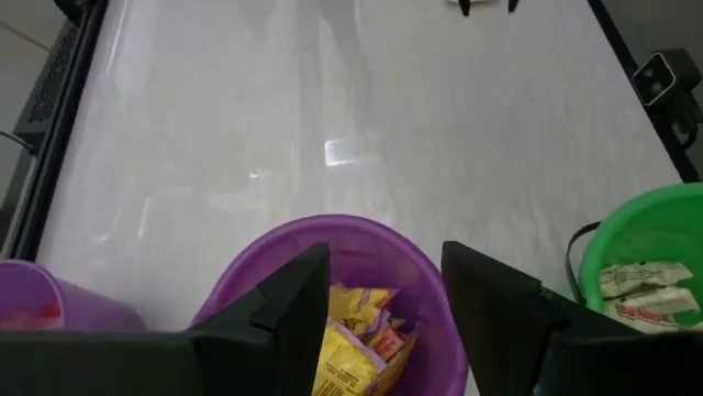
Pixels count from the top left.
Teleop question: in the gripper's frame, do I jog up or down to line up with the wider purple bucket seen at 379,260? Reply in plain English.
For pointing at the wider purple bucket seen at 379,260, the required vertical shift in the gripper's frame is down.
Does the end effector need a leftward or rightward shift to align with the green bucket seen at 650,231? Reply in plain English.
For the green bucket seen at 650,231, it's right.
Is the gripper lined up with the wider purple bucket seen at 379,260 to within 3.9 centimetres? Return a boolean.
False
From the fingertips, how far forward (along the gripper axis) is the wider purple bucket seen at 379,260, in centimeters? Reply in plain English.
The wider purple bucket seen at 379,260 is 14.0 centimetres ahead.
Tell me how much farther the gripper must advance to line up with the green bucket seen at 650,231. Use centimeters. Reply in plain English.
Approximately 13.3 centimetres.
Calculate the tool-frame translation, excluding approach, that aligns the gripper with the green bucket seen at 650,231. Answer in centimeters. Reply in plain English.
In the gripper frame, pointing the fingers straight at the green bucket seen at 650,231 calls for a shift of 20.0 centimetres right and 5.0 centimetres down.
